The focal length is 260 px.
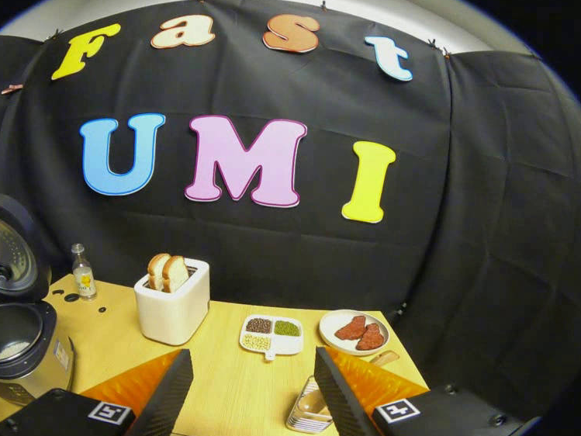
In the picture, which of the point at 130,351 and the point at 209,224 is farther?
the point at 209,224

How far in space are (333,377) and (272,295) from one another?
79.6cm

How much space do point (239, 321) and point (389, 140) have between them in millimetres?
842

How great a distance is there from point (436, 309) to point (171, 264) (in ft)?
3.223

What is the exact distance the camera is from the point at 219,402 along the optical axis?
31.9 centimetres

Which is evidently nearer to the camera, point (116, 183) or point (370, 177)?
point (116, 183)

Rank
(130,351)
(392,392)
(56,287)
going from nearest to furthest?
1. (392,392)
2. (130,351)
3. (56,287)

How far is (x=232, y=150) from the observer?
2.395ft

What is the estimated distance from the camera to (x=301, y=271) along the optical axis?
85.6cm

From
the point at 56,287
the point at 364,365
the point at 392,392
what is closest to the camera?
the point at 392,392

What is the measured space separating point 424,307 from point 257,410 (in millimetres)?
855

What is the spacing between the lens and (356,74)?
2.482 feet

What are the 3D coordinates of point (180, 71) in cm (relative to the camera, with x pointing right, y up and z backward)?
(-33.2, 56.8, -63.3)

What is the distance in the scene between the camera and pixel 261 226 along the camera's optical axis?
798mm

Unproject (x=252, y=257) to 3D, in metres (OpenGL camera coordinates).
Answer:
(-0.125, -0.150, -0.812)

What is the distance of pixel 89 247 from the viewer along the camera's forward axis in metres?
0.675

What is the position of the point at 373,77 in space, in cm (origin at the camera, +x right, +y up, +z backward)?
(33.7, 61.2, -76.9)

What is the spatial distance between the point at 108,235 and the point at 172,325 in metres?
0.494

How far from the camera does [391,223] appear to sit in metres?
0.891

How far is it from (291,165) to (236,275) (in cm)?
45.0

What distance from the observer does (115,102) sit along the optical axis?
0.597 meters

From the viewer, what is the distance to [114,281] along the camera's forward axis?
28.24 inches
